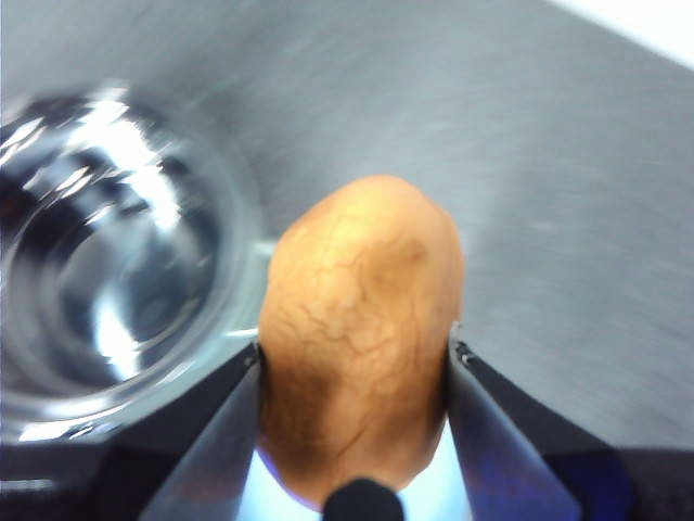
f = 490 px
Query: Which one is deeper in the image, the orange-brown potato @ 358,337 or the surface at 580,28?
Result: the surface at 580,28
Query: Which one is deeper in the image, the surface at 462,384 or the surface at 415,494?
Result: the surface at 415,494
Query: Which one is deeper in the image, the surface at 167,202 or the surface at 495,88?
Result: the surface at 495,88
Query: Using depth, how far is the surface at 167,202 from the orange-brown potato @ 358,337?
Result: 14.7 inches
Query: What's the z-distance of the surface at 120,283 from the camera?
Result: 17.2 inches
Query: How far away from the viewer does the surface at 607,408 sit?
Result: 17.9 inches
